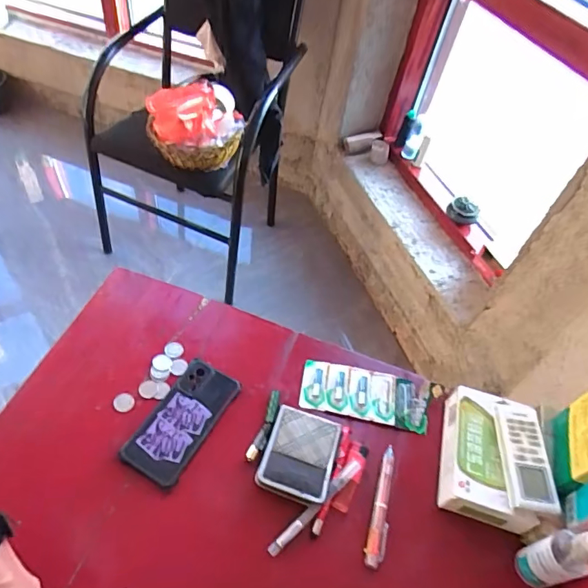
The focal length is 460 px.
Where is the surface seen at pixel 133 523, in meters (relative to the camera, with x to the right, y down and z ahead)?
(-0.182, 0.260, 0.512)

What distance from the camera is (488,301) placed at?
1118 mm

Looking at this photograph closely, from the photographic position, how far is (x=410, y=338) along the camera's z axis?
1458 mm

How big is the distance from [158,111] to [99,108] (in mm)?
1127

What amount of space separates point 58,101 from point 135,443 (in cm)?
205.2

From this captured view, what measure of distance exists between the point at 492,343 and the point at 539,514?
2.173 ft

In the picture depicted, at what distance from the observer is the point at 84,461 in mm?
538

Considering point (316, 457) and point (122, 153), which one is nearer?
point (316, 457)

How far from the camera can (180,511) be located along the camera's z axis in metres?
0.520

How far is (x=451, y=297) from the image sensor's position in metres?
1.258

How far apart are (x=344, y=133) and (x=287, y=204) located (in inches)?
15.67

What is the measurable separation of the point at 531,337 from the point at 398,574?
2.235 ft

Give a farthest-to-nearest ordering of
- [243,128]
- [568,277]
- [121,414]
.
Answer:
[243,128]
[568,277]
[121,414]

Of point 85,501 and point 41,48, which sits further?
point 41,48

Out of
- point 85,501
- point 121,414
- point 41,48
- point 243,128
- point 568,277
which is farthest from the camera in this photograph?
point 41,48

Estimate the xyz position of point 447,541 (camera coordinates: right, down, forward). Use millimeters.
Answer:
(176, 286, 549)

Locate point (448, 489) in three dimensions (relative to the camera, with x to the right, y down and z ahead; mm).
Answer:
(174, 223, 541)

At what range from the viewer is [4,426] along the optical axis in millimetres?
536

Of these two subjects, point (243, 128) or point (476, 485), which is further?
point (243, 128)

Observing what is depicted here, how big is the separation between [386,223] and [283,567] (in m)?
1.082

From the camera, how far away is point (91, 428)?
0.558 metres

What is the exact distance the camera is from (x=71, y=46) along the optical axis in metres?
1.877

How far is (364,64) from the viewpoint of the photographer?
1441 mm
